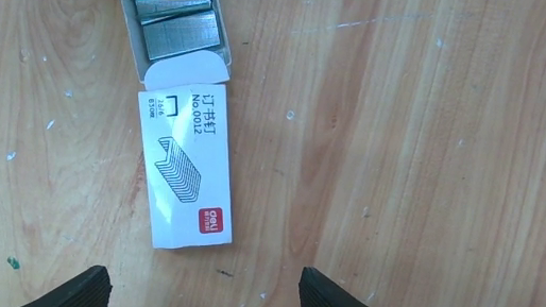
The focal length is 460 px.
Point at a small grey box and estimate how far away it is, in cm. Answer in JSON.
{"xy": [180, 35], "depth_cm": 15.6}
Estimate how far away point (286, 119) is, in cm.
16.9
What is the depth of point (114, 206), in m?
0.181
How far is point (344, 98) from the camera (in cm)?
16.5
